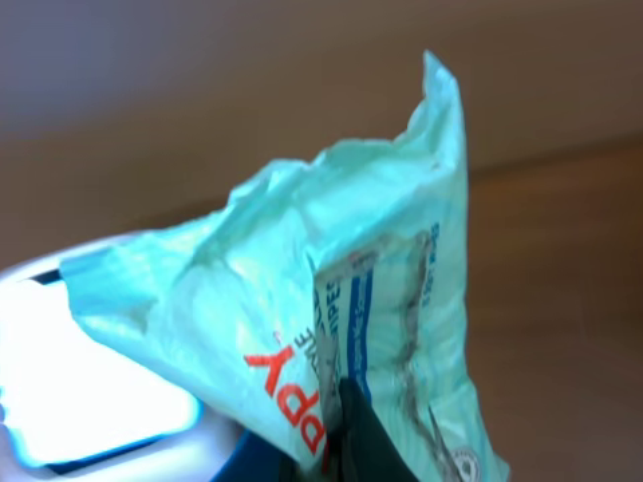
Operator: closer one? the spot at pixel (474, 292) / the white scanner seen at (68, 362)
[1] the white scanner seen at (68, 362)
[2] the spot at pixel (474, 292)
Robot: 1
